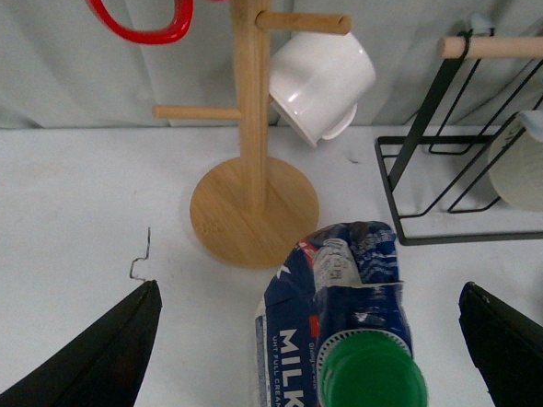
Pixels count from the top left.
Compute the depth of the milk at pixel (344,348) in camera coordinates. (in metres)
I'd say 0.106 m.
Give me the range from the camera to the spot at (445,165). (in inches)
The camera is 16.0 in from the spot at (445,165).
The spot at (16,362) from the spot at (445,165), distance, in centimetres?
My estimate is 44.8 cm.
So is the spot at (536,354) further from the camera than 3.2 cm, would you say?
Yes.
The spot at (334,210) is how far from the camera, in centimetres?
Maybe 37.5 cm.
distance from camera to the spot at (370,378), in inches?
Depth: 4.0 in.
